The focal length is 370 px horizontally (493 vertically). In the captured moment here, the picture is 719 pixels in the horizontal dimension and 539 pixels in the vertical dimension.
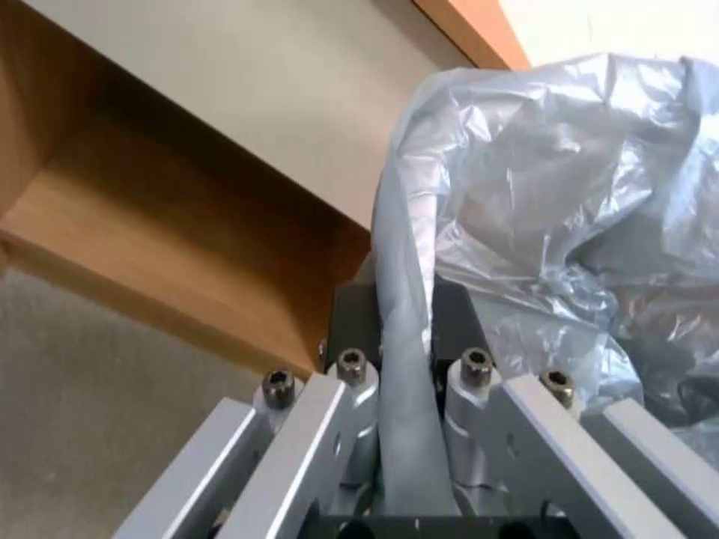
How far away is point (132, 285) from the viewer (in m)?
0.42

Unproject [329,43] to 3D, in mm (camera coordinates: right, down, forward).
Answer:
(-21, -118, 254)

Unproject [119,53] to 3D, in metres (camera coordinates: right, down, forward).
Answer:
(-0.176, -0.119, 0.266)

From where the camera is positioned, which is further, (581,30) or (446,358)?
(581,30)

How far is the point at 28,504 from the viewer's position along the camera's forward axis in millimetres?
350

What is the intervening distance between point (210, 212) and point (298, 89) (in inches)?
12.22

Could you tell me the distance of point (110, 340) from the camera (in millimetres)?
447

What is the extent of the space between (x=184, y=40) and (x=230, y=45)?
0.03 meters

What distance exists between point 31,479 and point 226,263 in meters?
0.26

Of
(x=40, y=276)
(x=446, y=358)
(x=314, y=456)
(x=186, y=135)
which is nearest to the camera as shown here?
(x=314, y=456)

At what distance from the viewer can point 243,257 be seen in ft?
1.74

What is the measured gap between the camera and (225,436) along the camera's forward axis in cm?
7.9

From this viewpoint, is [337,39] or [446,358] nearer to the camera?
[446,358]

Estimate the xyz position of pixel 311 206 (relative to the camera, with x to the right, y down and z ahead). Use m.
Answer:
(-0.087, -0.086, 0.664)

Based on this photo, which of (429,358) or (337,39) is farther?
(337,39)

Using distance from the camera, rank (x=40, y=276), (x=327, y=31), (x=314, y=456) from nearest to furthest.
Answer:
(x=314, y=456) → (x=327, y=31) → (x=40, y=276)

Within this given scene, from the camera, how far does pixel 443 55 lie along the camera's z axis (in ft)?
0.83

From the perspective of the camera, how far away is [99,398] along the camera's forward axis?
41.7 cm

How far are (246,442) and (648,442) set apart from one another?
0.276 feet

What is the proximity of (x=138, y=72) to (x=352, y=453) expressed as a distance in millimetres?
285

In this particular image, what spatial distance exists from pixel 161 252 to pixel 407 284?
0.44 m

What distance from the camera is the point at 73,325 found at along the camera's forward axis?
432 mm

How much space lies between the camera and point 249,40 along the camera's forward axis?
25.6 cm
